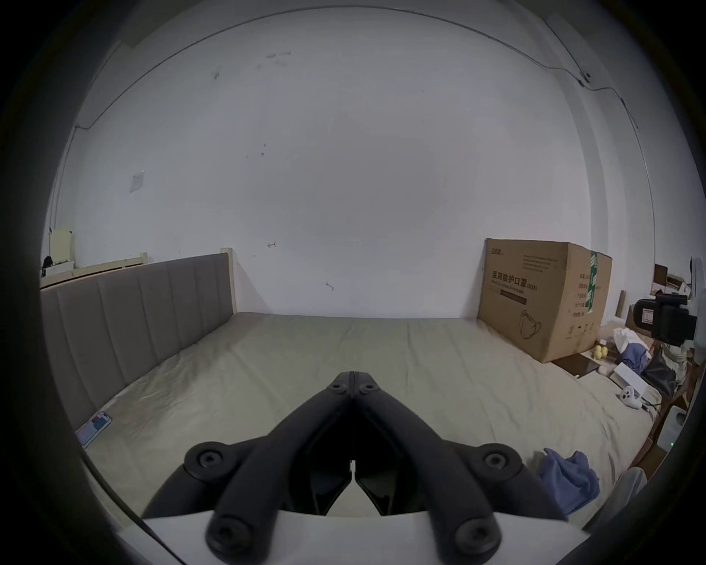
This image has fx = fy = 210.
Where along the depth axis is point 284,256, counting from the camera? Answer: Approximately 43.6 inches
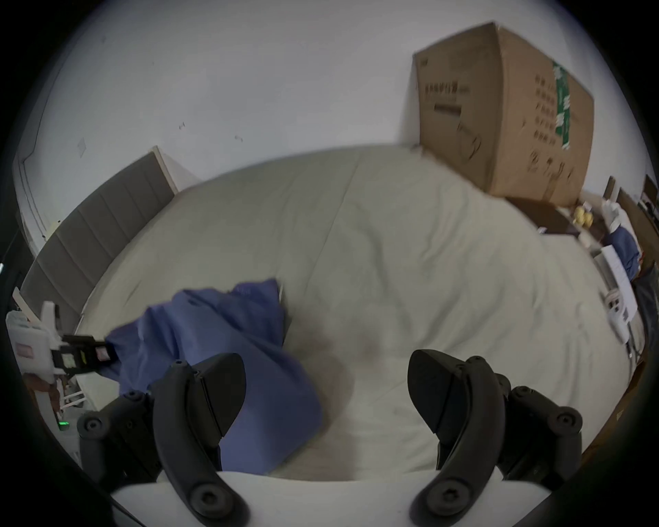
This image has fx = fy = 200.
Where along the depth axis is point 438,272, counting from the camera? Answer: Approximately 9.9 inches
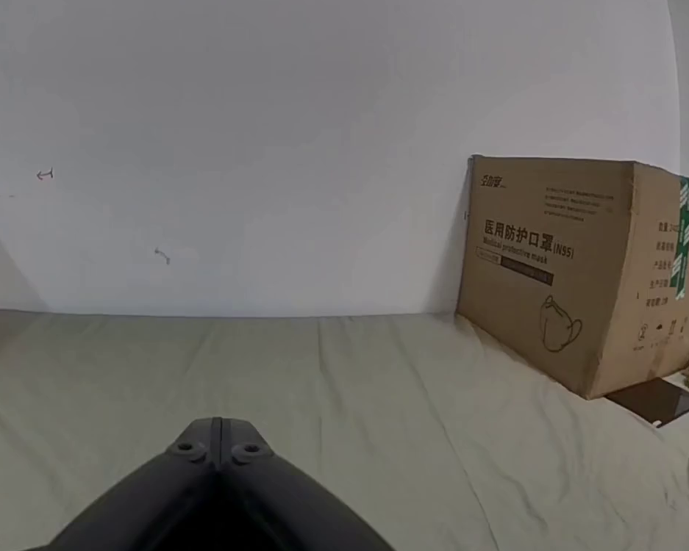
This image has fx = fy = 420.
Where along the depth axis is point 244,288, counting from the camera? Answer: Approximately 45.2 inches
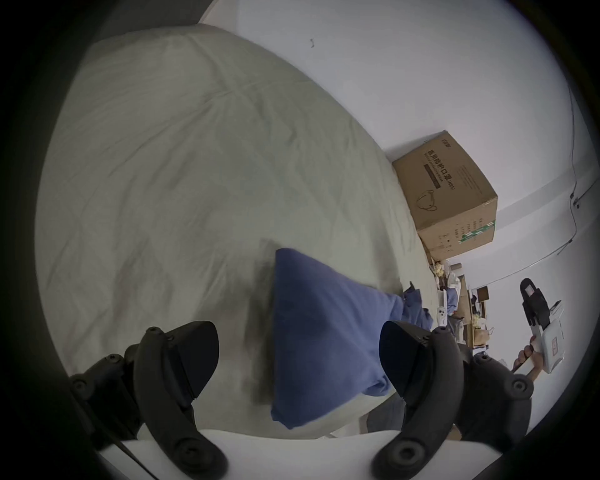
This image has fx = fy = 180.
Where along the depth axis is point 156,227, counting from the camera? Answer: Approximately 3.8 inches
